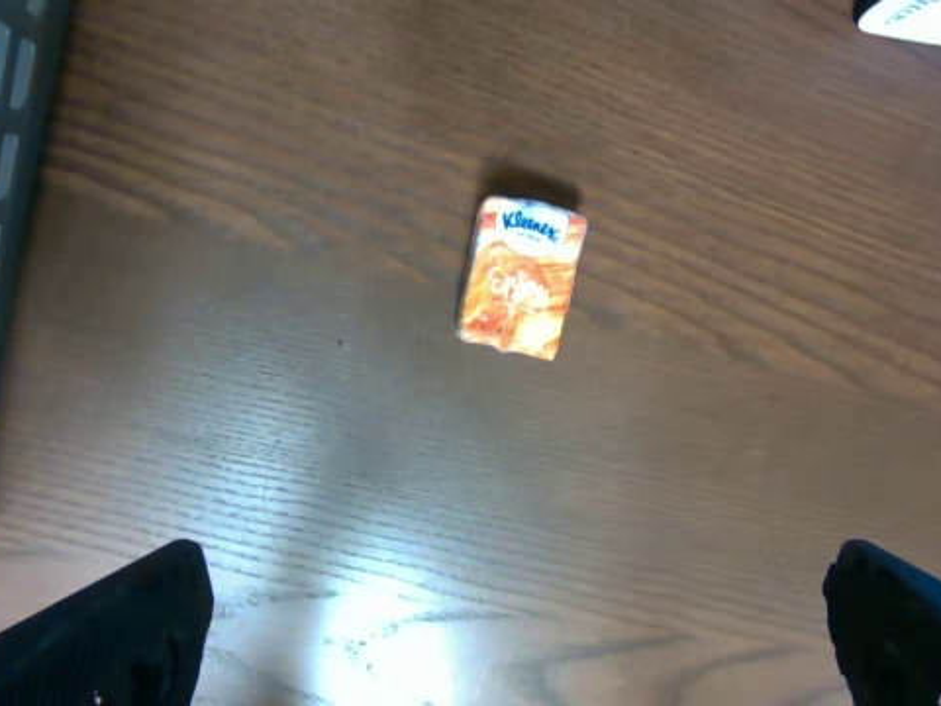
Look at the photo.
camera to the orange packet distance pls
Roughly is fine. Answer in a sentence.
The orange packet is at a depth of 31 centimetres.
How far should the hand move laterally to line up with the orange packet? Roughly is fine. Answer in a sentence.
Laterally, the orange packet lies away from the gripper tips by 1 centimetre right.
